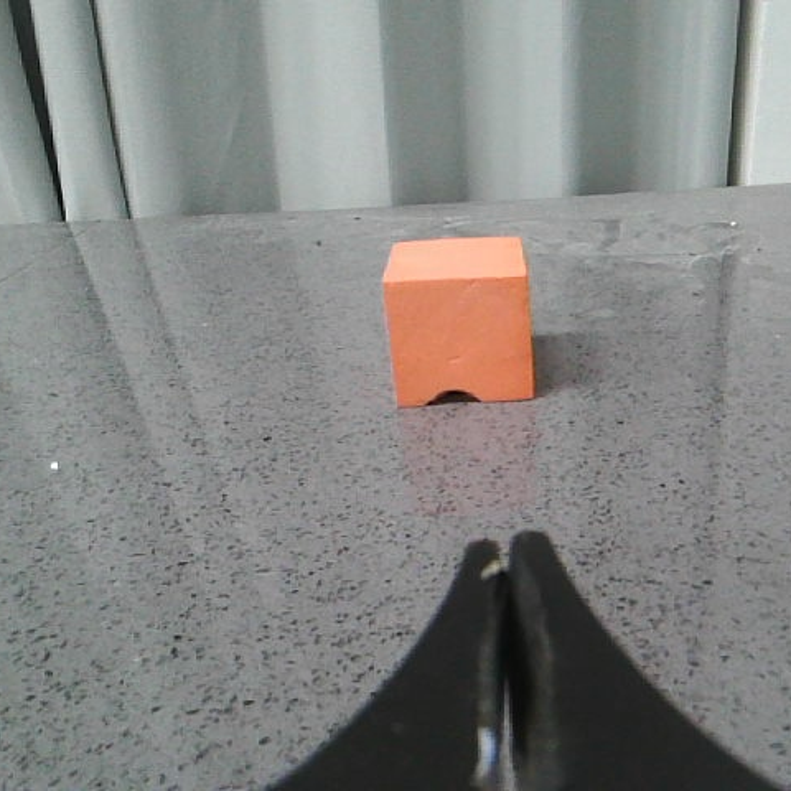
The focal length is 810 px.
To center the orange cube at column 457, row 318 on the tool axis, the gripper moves 2.5 centimeters to the left and 2.8 centimeters down.
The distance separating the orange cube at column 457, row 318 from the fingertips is 24.0 centimeters.
